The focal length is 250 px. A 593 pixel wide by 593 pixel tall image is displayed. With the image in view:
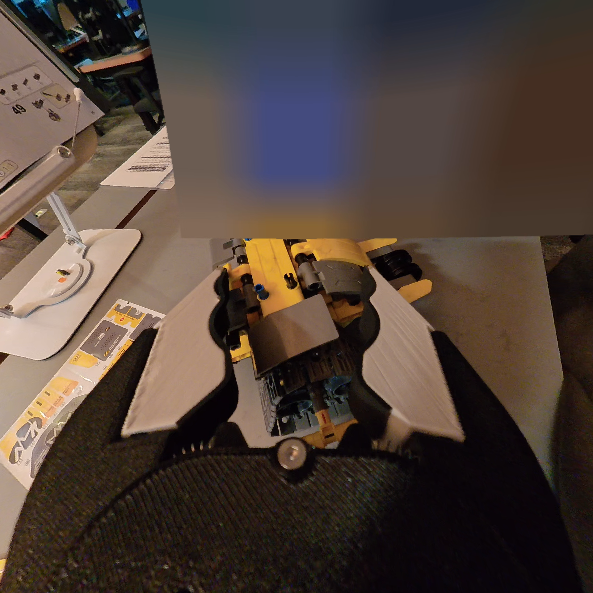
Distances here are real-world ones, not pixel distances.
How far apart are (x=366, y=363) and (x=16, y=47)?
18.43 inches

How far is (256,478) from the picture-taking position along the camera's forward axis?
4.8cm

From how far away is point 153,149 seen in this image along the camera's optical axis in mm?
590

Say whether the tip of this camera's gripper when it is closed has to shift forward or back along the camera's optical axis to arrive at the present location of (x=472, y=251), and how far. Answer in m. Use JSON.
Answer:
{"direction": "forward", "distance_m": 0.107}

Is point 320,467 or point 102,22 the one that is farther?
point 102,22

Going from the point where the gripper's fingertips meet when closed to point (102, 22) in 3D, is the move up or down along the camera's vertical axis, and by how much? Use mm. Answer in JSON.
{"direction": "up", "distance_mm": 1786}

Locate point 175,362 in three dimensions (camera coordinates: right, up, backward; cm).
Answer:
(-3.8, -2.0, -7.8)

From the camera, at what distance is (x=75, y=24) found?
10.263 feet

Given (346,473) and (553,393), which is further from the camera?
(553,393)

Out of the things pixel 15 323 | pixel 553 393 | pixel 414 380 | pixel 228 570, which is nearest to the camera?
pixel 228 570

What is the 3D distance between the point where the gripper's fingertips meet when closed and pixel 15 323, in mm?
447

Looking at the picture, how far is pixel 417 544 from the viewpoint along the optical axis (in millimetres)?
41

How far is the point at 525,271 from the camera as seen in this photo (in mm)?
235

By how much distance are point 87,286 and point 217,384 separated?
40.9cm

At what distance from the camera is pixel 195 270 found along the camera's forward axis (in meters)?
0.337

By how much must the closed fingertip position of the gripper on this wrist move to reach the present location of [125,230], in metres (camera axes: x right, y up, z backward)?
(-0.290, 0.097, -0.269)

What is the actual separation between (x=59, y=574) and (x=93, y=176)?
132.87 inches

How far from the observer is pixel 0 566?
0.191 meters

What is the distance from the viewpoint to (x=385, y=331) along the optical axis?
3.54 inches

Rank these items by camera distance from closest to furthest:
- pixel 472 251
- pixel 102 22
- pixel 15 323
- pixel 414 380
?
pixel 414 380, pixel 472 251, pixel 15 323, pixel 102 22

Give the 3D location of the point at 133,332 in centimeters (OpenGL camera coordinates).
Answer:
(-19.8, -4.3, -30.3)

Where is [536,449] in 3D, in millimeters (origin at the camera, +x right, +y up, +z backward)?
(162, -103, -168)

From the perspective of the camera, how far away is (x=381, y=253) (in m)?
0.197

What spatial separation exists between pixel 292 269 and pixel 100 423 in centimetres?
10.1

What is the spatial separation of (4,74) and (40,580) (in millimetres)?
429

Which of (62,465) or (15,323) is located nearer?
(62,465)
